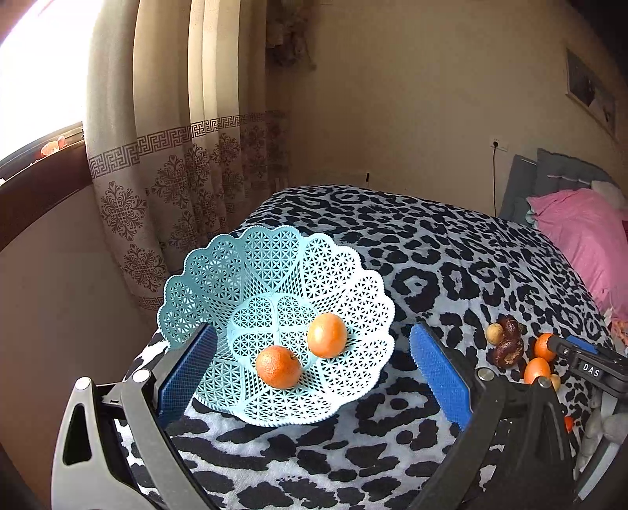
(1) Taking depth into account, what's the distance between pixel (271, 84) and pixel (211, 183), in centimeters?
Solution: 92.9 centimeters
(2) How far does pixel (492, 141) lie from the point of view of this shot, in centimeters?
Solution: 119.7 centimeters
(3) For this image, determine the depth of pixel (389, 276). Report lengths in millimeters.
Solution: 315 millimeters
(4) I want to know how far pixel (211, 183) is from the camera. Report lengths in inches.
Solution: 31.2 inches
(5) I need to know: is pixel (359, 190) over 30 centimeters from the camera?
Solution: yes
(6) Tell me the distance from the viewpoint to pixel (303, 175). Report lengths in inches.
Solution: 66.2 inches
